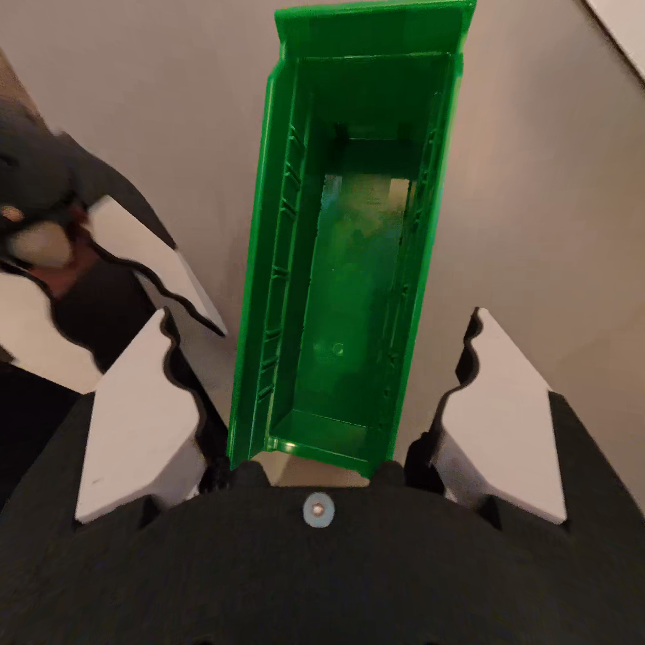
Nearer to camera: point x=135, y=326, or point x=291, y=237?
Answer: Point x=291, y=237.
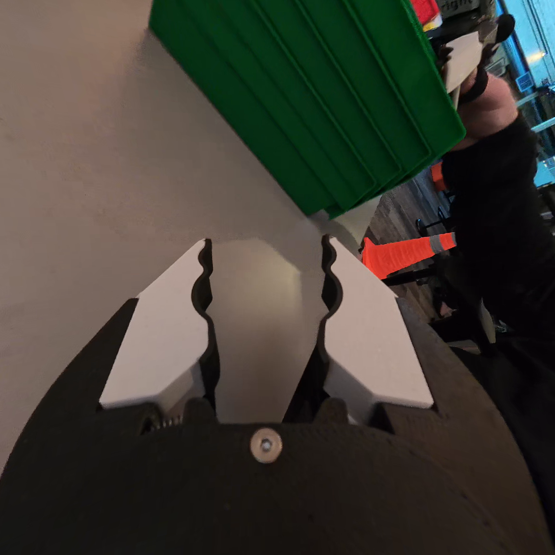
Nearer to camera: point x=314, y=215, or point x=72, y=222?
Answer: Point x=72, y=222.
